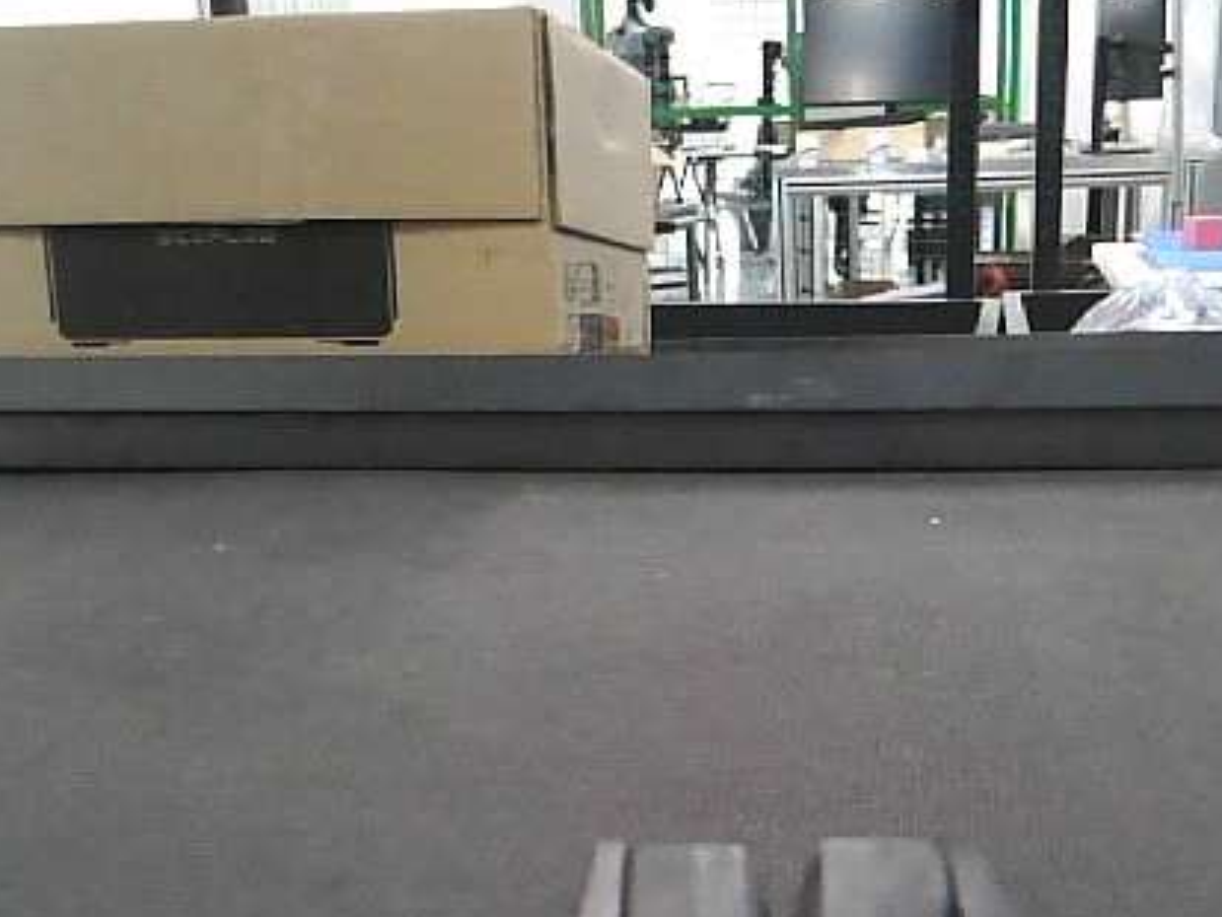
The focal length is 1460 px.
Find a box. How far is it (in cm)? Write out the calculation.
Location: (397, 184)
Edge pixels: (264, 17), (266, 349)
Span in pixels = √((266 − 264)² + (349 − 17)²) = 332 px
True span ≈ 21.1 cm
Distance = focal length × true span / span in pixels = 1460 × 21.1 / 332 = 92.8 cm
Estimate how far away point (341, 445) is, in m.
0.98
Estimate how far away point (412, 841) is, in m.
0.49
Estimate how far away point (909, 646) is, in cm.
64.5
